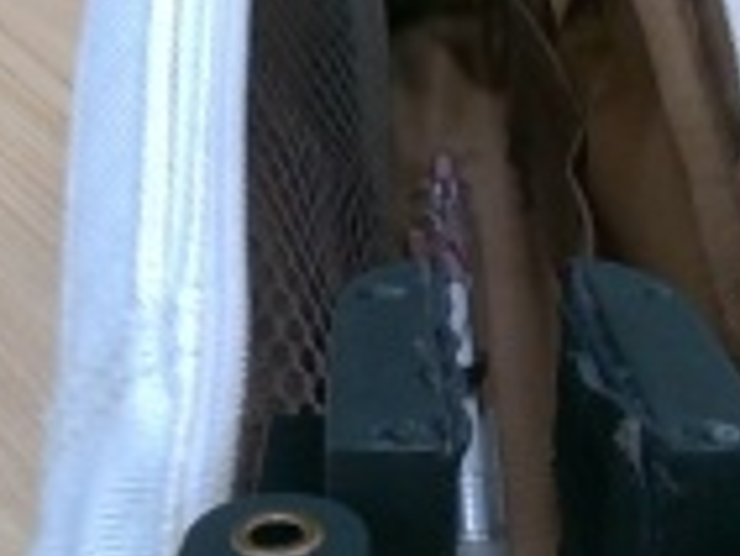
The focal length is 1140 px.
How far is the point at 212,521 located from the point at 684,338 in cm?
4.0

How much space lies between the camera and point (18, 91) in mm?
298

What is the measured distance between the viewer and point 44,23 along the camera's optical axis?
313 millimetres

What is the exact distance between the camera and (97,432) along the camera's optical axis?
0.302 feet

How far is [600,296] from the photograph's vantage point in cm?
9.4

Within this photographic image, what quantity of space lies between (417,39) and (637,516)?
214mm

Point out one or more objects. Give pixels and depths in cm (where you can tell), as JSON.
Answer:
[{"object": "case", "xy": [165, 186], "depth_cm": 10.5}, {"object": "slim pen", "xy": [480, 527]}]

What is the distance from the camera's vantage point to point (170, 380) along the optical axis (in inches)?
3.60

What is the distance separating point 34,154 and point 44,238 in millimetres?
28

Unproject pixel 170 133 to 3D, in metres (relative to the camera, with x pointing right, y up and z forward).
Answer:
(-0.019, 0.014, 0.111)

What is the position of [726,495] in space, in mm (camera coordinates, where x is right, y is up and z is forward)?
(24, -14, 74)

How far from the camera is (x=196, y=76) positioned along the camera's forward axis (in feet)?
0.389

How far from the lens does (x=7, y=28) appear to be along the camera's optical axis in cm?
31.3

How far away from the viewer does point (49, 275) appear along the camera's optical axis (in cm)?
25.9
